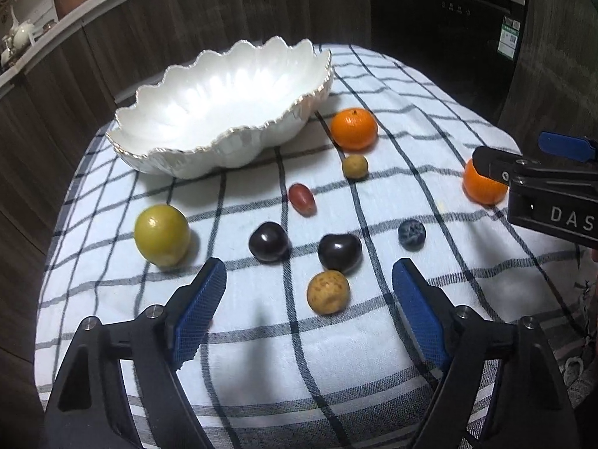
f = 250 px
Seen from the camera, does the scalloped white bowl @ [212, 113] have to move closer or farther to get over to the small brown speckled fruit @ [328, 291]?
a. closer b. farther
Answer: a
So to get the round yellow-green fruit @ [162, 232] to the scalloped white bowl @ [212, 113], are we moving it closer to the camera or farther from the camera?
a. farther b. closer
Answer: a
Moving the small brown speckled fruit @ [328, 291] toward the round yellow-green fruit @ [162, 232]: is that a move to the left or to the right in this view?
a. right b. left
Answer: b
